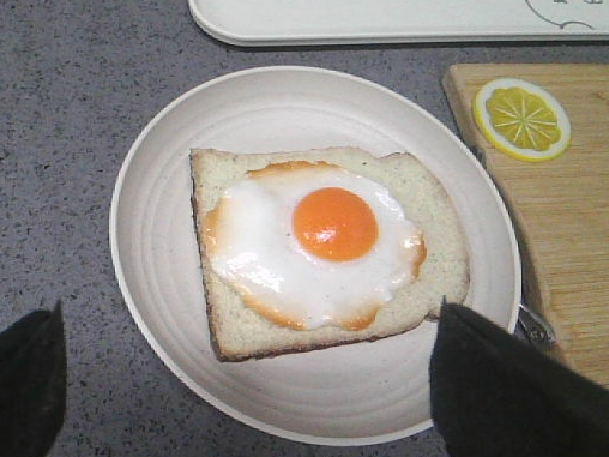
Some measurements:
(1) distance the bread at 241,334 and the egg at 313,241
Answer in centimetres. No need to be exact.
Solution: Somewhere around 6 centimetres.
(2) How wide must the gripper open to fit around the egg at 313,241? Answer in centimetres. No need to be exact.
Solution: 9 centimetres, roughly.
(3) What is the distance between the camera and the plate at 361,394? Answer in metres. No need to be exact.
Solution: 0.27 metres, roughly.
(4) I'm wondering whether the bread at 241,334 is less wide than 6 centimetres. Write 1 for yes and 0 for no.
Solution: 0
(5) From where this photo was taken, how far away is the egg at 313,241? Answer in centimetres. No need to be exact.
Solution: Roughly 28 centimetres.
